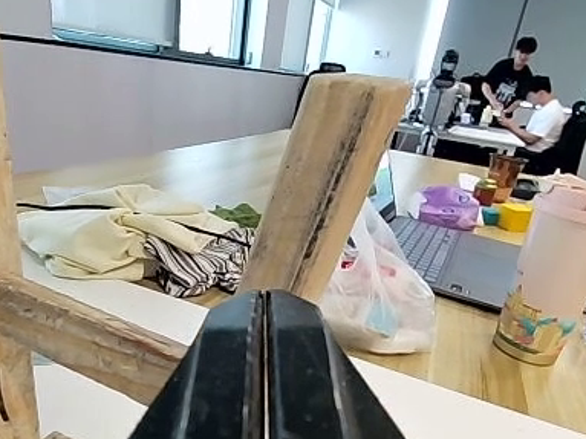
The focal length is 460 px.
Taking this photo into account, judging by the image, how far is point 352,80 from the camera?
0.381 feet

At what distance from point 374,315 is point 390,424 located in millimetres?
401

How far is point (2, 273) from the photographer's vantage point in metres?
0.174

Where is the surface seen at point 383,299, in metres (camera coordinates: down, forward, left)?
(0.081, 0.473, -0.092)

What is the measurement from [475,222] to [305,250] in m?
0.935

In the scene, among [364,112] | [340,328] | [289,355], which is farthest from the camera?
[340,328]

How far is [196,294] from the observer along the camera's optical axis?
0.523m

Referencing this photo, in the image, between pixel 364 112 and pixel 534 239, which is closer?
pixel 364 112

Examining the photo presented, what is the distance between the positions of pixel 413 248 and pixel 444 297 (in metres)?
0.168

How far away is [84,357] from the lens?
0.159 metres

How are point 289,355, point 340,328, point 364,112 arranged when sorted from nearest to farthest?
point 289,355
point 364,112
point 340,328

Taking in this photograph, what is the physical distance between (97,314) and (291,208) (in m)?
0.090

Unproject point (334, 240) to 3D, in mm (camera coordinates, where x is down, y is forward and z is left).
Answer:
(6, 127, -11)

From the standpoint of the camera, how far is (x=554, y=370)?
1.617 feet

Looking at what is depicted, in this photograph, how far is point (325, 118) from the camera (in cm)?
11.9

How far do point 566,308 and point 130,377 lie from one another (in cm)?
45.9

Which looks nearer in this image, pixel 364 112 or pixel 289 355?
pixel 289 355

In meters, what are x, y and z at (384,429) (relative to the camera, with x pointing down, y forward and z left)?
(0.029, 0.062, -0.013)

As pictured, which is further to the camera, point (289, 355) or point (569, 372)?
point (569, 372)

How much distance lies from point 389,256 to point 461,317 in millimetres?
139

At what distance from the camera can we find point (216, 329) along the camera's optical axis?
79 millimetres

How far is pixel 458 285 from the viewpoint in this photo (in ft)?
2.149

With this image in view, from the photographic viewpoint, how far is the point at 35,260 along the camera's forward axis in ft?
1.674
